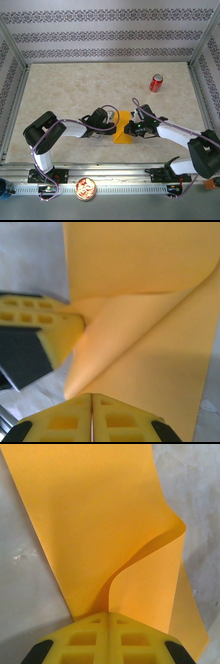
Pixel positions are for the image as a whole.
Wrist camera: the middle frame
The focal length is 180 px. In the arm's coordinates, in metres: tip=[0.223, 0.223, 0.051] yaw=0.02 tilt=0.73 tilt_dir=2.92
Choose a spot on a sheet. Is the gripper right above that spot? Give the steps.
Sheet: at (141, 272)
Spot straight below the gripper: (132, 371)
Error right in the picture: about 0.002 m
Error up in the picture: about 0.065 m
Picture right, in the arm's axes = (cos(yaw), sin(yaw)) = (cos(0.02), sin(0.02)) = (1.000, 0.020)
Picture up, in the arm's axes = (-sin(yaw), cos(yaw)) = (-0.020, 1.000)
Move = error right * picture right + error up * picture up = 0.002 * (1.000, 0.020) + 0.065 * (-0.020, 1.000) = (0.001, 0.065) m
New position = tip + move = (0.223, 0.223) + (0.001, 0.065) = (0.224, 0.288) m
Distance to move = sqrt(0.001^2 + 0.065^2) = 0.065 m
Lined up (within 0.02 m)? 0.065 >= 0.02, so no
